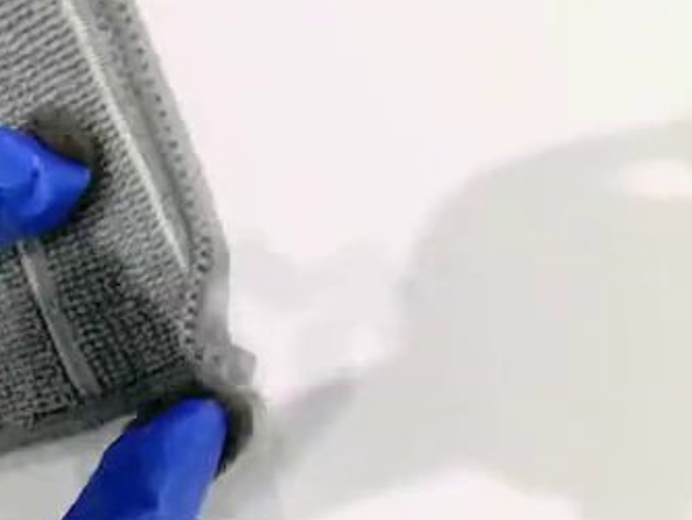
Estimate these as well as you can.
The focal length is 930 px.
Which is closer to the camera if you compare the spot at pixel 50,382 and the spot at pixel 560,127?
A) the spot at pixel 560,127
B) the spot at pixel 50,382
A
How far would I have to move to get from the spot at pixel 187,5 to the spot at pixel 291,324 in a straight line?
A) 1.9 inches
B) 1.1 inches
A
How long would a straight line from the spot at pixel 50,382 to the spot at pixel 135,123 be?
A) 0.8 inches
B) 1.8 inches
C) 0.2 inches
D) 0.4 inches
B
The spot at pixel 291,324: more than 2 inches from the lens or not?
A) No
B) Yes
B
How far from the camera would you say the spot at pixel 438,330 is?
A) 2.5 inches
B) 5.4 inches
B
